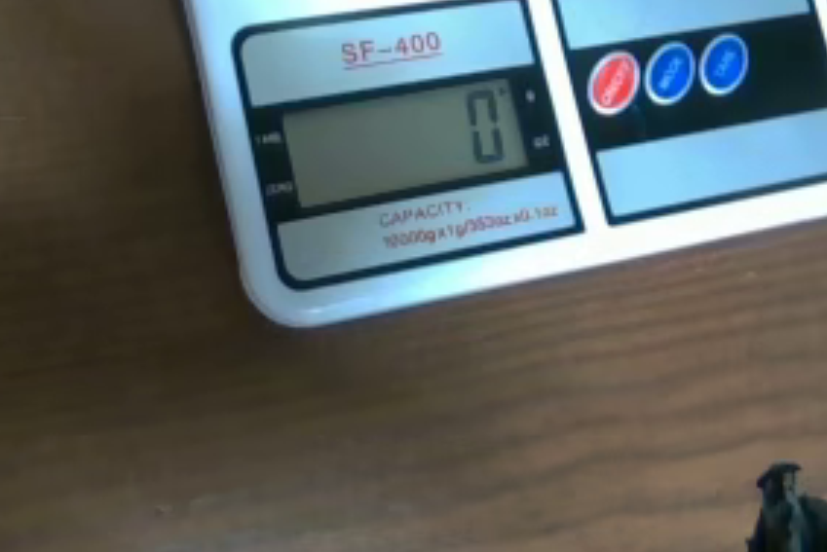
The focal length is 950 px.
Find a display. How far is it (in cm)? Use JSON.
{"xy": [401, 141], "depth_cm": 20.1}
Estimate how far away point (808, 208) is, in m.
0.22
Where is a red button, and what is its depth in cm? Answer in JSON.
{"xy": [618, 71], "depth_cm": 21.3}
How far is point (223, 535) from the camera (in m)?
0.19
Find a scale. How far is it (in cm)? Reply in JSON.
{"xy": [524, 77], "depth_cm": 20.8}
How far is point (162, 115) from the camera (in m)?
0.21
